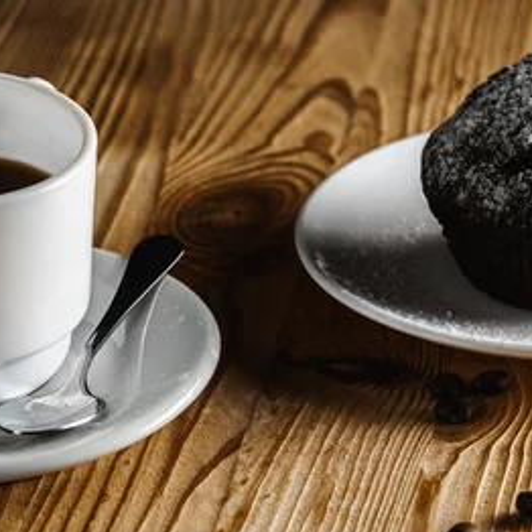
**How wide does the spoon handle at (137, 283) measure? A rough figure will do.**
1 centimetre.

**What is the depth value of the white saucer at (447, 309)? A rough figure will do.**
65 centimetres.

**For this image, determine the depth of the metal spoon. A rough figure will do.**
61 centimetres.

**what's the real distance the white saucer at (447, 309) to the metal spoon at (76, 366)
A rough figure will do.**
11 centimetres.

